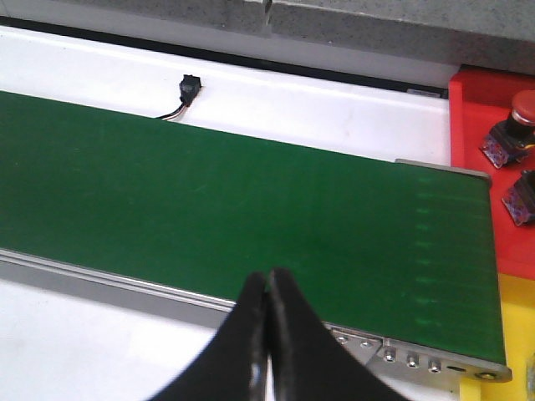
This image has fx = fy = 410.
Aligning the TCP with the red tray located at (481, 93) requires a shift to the right.
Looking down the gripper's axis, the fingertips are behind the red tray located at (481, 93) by 0.377 m.
